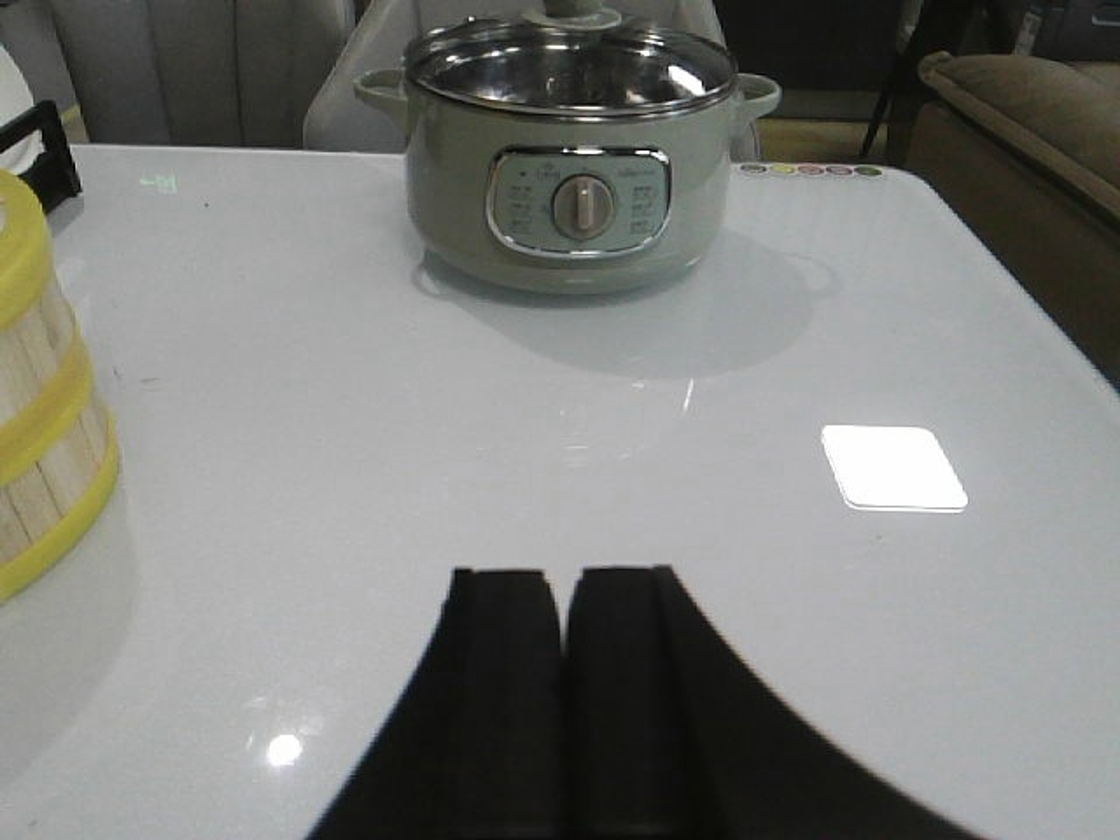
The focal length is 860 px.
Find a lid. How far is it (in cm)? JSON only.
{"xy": [636, 69], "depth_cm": 58.9}
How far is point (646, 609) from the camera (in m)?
0.106
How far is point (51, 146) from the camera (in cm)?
70.5
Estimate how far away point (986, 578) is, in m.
0.417
